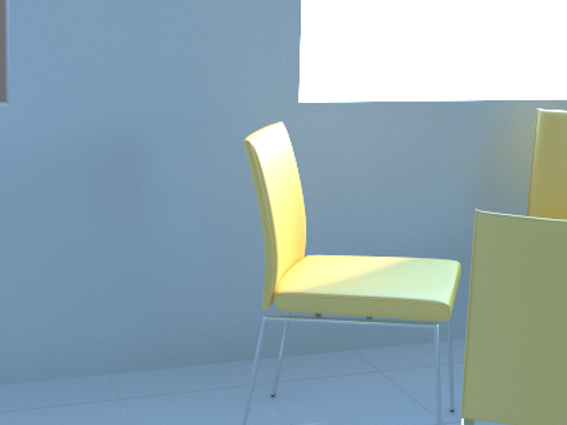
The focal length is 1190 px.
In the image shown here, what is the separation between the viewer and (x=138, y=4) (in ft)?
9.86

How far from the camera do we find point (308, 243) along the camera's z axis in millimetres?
3293

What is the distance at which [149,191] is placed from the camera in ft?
10.2

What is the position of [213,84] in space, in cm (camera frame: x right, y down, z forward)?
(-18, -34, 311)

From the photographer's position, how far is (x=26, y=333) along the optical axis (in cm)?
309

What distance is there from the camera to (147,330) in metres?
3.19

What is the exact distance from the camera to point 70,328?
3.12m

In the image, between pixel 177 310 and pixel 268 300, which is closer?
pixel 268 300

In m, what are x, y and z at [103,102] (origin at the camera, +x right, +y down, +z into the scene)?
(-0.46, -0.28, 3.03)

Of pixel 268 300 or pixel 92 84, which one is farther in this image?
pixel 92 84

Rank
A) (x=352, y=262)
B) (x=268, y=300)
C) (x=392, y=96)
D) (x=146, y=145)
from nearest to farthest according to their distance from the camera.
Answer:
1. (x=268, y=300)
2. (x=352, y=262)
3. (x=146, y=145)
4. (x=392, y=96)

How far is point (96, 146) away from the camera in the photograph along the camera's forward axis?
304 cm

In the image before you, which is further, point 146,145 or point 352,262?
point 146,145

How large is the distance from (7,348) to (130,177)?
1.74 ft

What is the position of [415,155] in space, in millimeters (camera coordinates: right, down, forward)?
(374, -161, 3348)

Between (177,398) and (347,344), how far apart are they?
594 millimetres

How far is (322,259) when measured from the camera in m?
2.89

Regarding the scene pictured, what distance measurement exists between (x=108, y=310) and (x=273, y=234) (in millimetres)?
729

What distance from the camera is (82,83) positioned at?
118 inches

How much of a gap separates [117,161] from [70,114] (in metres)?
0.17

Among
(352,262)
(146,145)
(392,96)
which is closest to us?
(352,262)

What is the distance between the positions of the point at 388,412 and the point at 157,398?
0.58 meters

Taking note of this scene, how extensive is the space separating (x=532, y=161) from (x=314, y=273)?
0.88 meters
